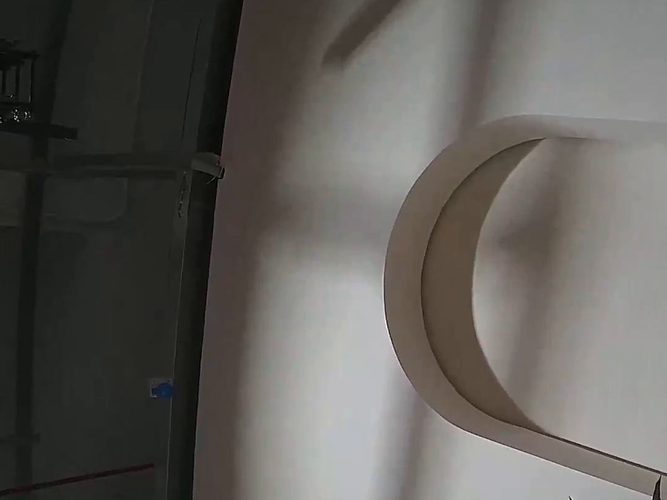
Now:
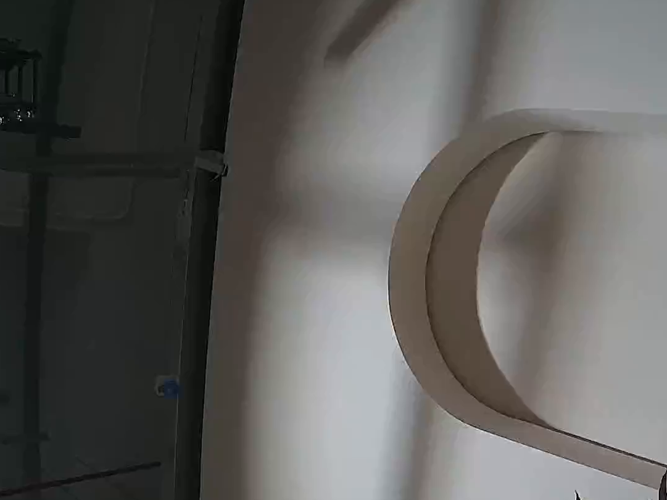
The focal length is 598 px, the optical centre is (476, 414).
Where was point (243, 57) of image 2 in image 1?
[240, 60]
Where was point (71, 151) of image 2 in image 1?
[67, 152]
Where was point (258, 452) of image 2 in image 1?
[251, 455]
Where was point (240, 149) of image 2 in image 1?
[236, 151]
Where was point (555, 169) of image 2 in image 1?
[552, 175]
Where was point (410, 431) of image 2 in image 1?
[404, 435]
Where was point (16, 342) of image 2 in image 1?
[10, 343]
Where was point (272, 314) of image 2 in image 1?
[267, 317]
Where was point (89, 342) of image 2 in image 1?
[82, 343]
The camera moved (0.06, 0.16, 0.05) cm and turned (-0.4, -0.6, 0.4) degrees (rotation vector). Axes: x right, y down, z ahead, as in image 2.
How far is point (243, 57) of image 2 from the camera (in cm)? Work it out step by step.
In image 1: (240, 60)
Lens distortion: too large to triangulate
Estimated depth: about 188.0 cm
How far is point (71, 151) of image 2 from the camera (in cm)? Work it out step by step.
In image 1: (67, 152)
Lens distortion: too large to triangulate
Estimated depth: about 308.6 cm
